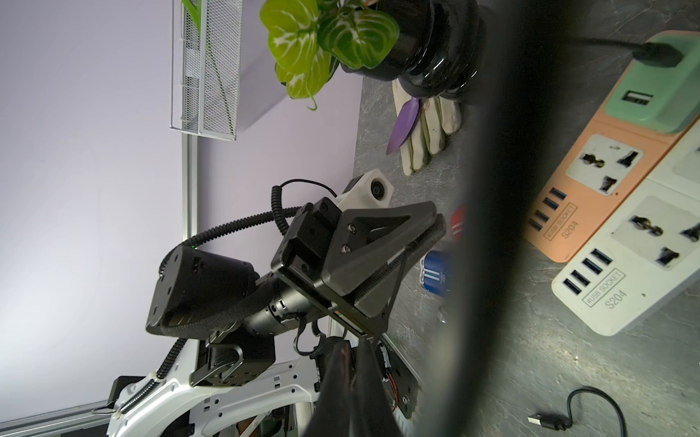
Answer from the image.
Q1. Of the glossy black pot at pixel 435,41 and the cloth glove at pixel 431,123, which sits deeper in the scene? Reply in plain English.
A1. The cloth glove is further.

Q2. Of the spot at 532,53 and the spot at 307,213, which sits deeper in the scene? Reply in plain English.
A2. The spot at 532,53 is further.

Q3. Of the spot at 72,70 and the spot at 370,402, which sits deeper in the scene? Reply in plain English.
A3. The spot at 72,70 is further.

Q4. Of the spot at 147,276 and the spot at 145,411, which sits deeper in the scene? Reply in plain English.
A4. The spot at 147,276 is further.

